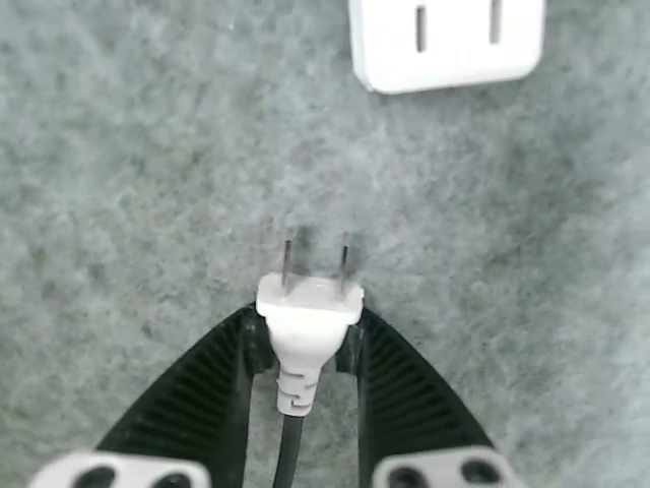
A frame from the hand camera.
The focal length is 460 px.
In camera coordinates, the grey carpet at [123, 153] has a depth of 0.098 m.
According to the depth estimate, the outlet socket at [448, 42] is 0.074 m from the camera.
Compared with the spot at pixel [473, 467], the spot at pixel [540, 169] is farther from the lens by 0.031 m.
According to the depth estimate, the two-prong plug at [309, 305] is 0.106 m from the camera.
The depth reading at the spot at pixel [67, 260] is 0.108 m.
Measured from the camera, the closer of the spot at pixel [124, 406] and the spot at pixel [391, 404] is the spot at pixel [391, 404].
